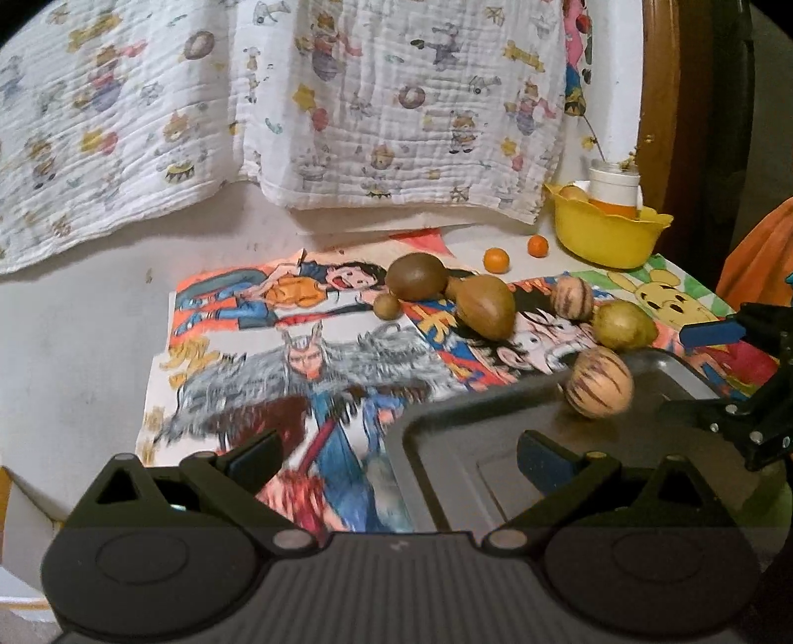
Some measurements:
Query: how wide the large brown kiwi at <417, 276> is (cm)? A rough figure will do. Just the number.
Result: 7
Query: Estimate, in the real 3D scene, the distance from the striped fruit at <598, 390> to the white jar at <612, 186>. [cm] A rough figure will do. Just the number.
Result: 38
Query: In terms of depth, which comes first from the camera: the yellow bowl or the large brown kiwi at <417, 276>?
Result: large brown kiwi
